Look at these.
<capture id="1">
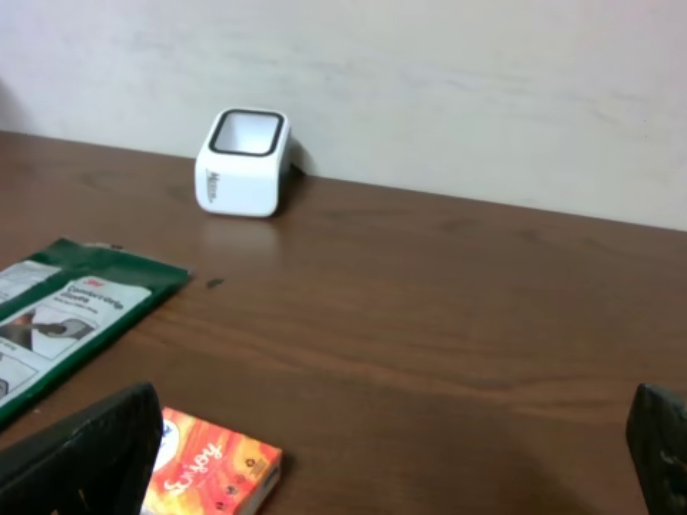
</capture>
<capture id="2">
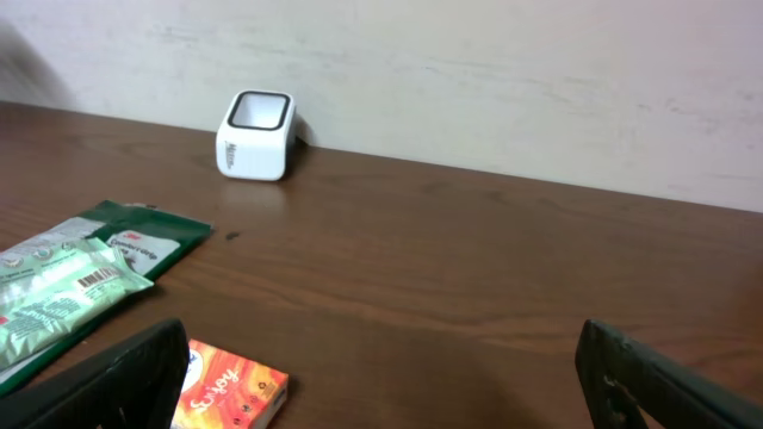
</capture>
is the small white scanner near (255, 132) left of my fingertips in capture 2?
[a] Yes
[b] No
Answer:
[a]
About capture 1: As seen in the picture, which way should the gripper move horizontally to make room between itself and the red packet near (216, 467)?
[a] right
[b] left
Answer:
[a]
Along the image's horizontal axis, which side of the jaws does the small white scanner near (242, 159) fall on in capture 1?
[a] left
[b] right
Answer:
[a]
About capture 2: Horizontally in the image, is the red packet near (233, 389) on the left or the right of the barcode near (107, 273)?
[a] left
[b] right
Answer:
[b]
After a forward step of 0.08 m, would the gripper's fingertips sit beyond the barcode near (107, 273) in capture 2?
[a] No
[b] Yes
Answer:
[a]
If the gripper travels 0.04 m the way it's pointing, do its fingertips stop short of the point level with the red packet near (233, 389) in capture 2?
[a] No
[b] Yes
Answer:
[b]
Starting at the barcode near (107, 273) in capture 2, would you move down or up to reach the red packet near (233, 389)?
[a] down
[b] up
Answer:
[a]
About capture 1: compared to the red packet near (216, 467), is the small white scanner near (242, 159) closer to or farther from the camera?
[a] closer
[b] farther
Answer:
[b]
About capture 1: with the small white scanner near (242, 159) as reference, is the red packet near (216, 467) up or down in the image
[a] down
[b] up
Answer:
[a]
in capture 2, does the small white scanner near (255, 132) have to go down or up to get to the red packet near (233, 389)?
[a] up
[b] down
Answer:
[b]
